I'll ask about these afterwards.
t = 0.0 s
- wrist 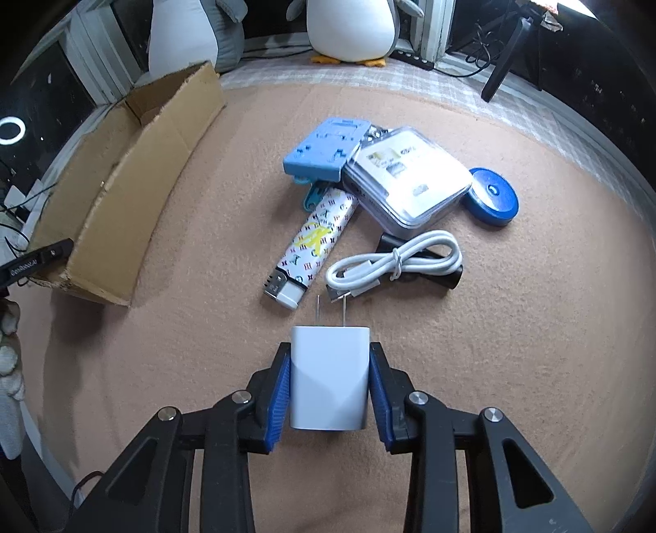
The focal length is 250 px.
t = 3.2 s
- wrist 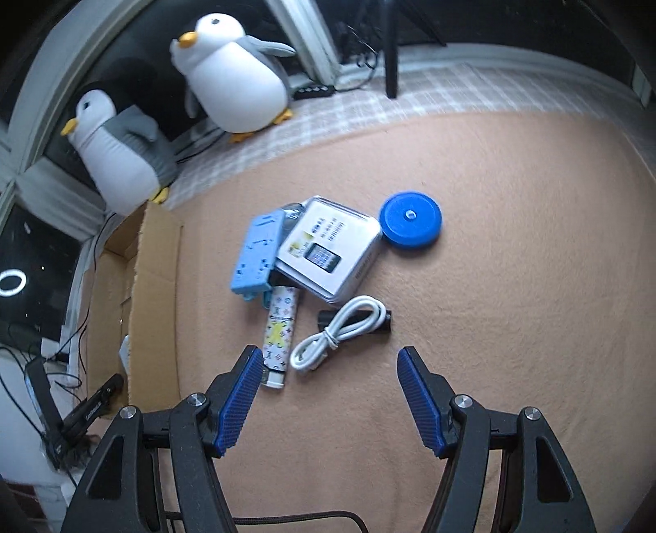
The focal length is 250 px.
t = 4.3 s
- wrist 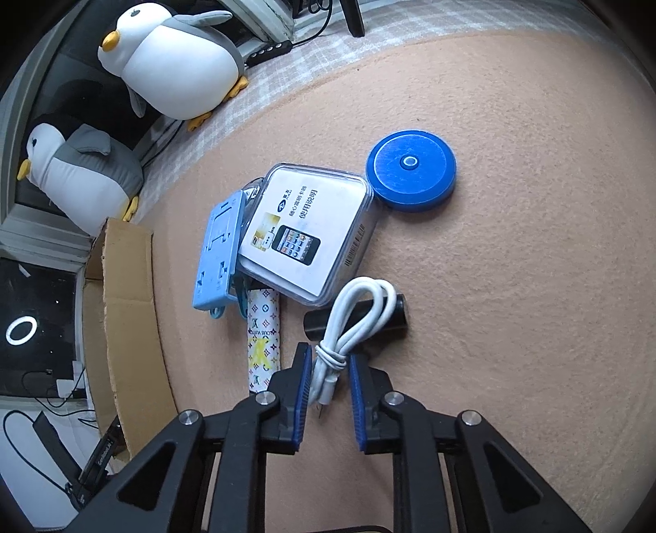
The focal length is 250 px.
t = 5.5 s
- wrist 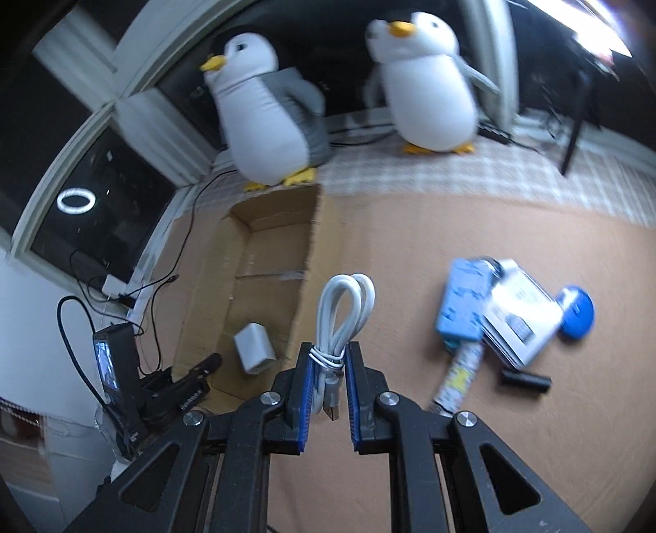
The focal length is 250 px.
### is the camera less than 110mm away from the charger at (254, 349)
no

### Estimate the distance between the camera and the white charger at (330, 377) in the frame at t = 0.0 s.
That's 101mm.

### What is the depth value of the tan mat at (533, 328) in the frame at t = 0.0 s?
Approximately 129mm.

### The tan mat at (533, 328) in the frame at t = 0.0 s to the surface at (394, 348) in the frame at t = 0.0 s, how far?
Just about 103mm.

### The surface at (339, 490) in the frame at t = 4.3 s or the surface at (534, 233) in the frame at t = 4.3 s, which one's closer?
I'd say the surface at (534, 233) in the frame at t = 4.3 s.

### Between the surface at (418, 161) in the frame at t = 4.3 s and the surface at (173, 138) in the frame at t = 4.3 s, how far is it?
Approximately 380mm.

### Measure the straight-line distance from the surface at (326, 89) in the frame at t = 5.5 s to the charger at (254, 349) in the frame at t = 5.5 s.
It's about 447mm.

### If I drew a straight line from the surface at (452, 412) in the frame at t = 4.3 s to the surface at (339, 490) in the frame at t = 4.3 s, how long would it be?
~88mm

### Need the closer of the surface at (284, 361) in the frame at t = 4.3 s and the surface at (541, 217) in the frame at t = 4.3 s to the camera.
The surface at (541, 217) in the frame at t = 4.3 s is closer.

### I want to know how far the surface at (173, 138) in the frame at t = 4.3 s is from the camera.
The camera is 293mm from the surface at (173, 138) in the frame at t = 4.3 s.

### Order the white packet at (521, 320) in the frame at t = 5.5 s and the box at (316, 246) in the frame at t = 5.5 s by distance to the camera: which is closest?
Closer: the white packet

